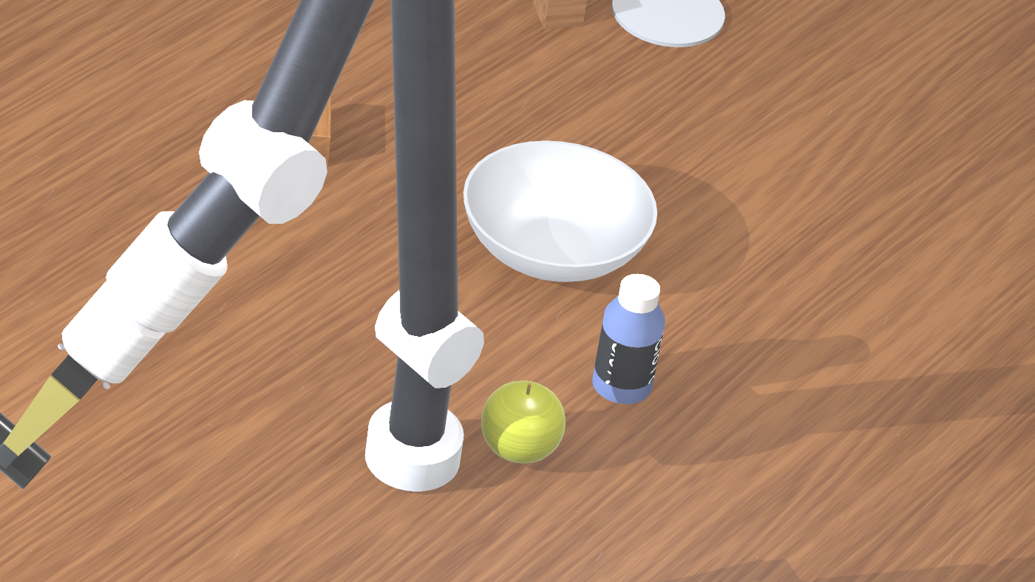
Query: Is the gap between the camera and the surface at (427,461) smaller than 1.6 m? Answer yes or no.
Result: No
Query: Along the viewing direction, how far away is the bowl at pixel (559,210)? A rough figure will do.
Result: Approximately 2.8 m.
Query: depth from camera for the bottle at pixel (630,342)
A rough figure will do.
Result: It's 2.6 m away.
